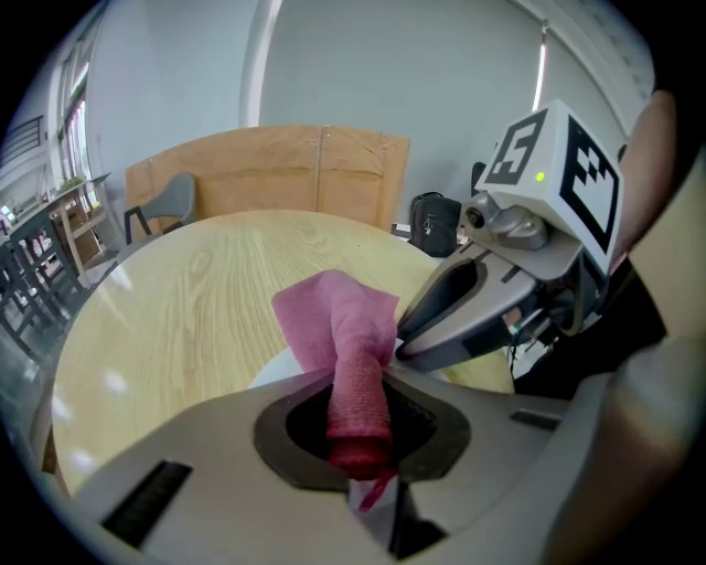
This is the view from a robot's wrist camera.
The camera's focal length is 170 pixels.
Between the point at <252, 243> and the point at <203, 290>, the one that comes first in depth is the point at <203, 290>.
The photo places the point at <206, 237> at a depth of 241 millimetres.
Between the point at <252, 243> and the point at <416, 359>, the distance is 284 millimetres.
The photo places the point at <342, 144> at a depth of 635 millimetres.
